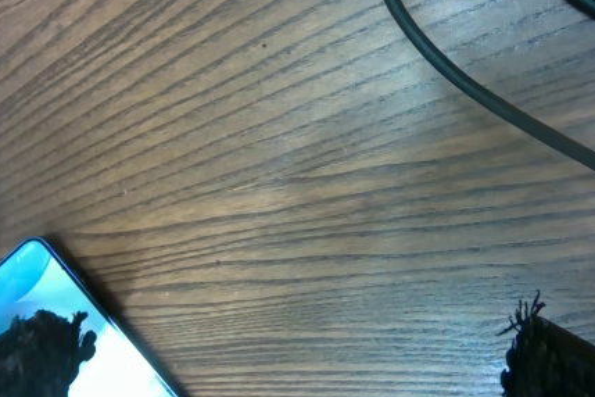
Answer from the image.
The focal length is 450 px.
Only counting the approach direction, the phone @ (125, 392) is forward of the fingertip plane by 99 mm.
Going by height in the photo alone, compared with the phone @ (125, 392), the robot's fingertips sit higher.
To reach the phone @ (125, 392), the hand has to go left.
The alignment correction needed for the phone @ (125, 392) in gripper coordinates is 94 mm to the left and 138 mm down.
